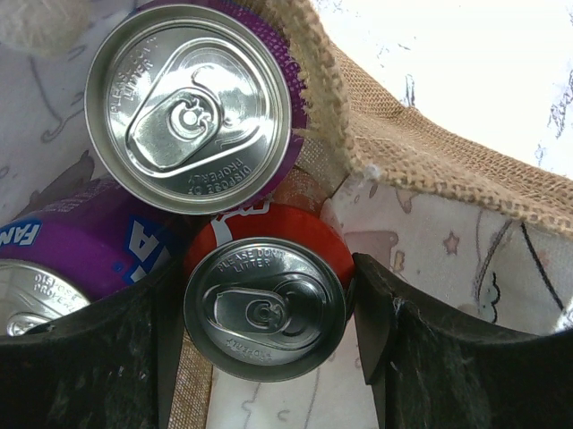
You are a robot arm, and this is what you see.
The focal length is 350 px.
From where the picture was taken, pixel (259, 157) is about 9.9 cm away.
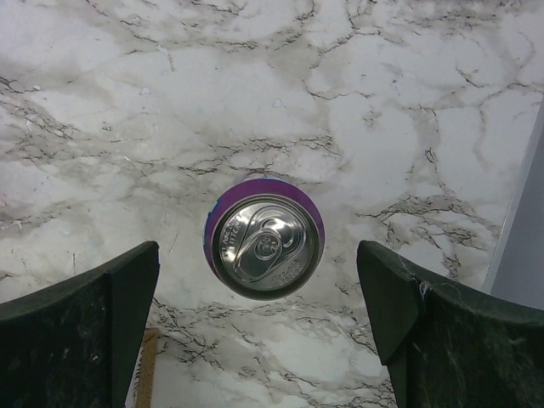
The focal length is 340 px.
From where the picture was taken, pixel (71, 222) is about 26.6 cm away.
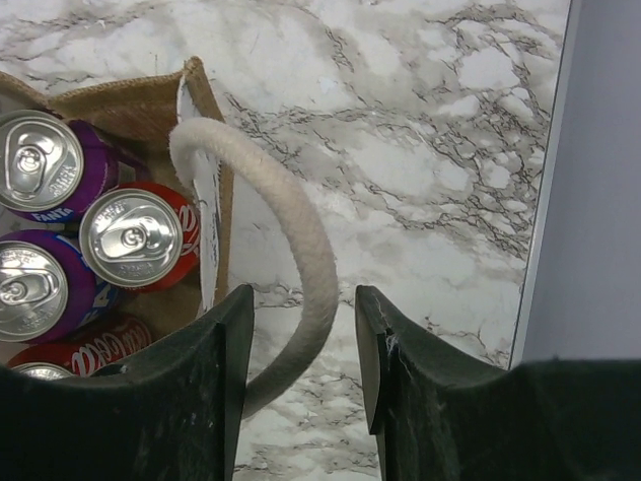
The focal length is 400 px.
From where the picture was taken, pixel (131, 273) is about 21.8 cm away.
